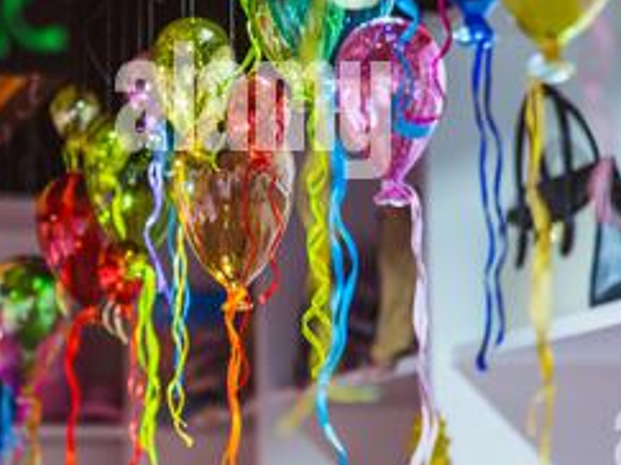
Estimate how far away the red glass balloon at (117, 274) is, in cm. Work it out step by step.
Opposite edges: (120, 243), (120, 306)
True size ≈ 9.4 cm
Apparent size = 306 - 243 = 63 px
Focal length ≈ 2080 px
Distance from the camera = focal length × true size / apparent size = 2080 × 9.4 / 63 = 310.3 cm
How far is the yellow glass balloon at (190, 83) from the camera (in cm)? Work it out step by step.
Opposite edges: (190, 16), (206, 147)
True size ≈ 16.4 cm
Apparent size = √((206 - 190)² + (147 - 16)²) = 132 px
Distance from the camera = focal length × true size / apparent size = 2080 × 16.4 / 132 = 258.4 cm
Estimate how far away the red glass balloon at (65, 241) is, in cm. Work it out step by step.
Opposite edges: (52, 180), (97, 305)
True size ≈ 21.0 cm
Apparent size = √((97 - 52)² + (305 - 180)²) = 133 px
Distance from the camera = focal length × true size / apparent size = 2080 × 21.0 / 133 = 328.4 cm
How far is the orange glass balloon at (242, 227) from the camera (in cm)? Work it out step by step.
Opposite edges: (234, 150), (234, 286)
True size ≈ 16.0 cm
Apparent size = 286 - 150 = 136 px
Distance from the camera = focal length × true size / apparent size = 2080 × 16.0 / 136 = 244.7 cm
